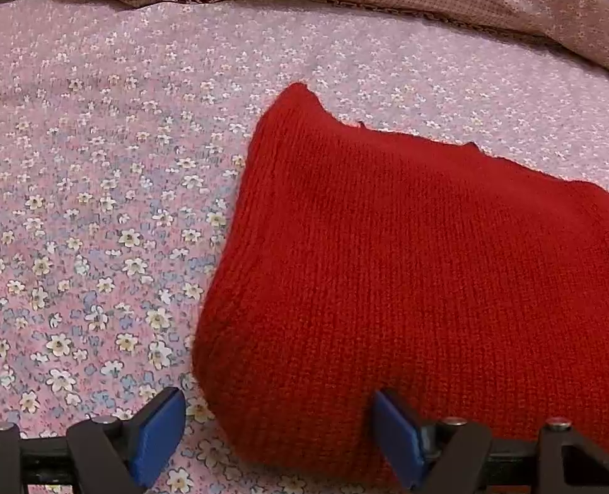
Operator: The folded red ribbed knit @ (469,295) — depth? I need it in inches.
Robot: It's roughly 6.7in from the lens.
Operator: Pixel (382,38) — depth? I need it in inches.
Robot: It's roughly 18.5in from the lens.
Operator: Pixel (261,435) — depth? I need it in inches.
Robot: It's roughly 5.7in from the lens.
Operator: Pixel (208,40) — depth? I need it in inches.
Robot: It's roughly 16.7in from the lens.
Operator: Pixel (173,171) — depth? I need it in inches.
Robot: It's roughly 10.8in from the lens.
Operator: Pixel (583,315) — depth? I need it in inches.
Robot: It's roughly 6.7in from the lens.
